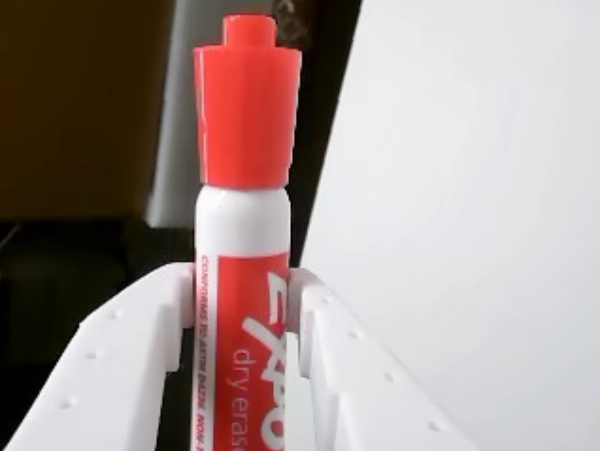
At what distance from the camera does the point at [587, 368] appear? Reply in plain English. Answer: That's 0.319 meters.
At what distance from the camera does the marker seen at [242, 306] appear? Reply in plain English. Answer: That's 0.141 meters.
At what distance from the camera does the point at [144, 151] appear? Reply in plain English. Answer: That's 1.033 meters.
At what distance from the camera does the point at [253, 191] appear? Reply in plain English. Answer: That's 0.139 meters.
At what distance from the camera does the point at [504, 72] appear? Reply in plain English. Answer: That's 0.345 meters.
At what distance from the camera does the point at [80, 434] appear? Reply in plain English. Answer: That's 0.088 meters.
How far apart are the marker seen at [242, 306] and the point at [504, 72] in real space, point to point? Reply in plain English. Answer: About 0.254 meters apart.
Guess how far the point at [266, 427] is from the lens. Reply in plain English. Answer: The camera is 0.148 meters from the point at [266, 427].
